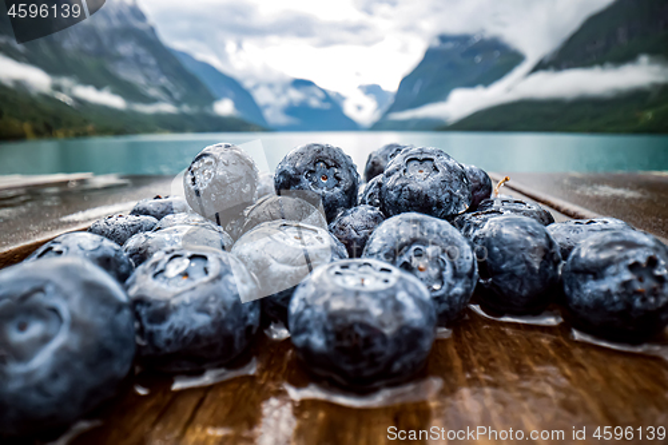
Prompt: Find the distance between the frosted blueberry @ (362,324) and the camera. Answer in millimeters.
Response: about 49 mm

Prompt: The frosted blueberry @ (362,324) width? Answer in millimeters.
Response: about 16 mm

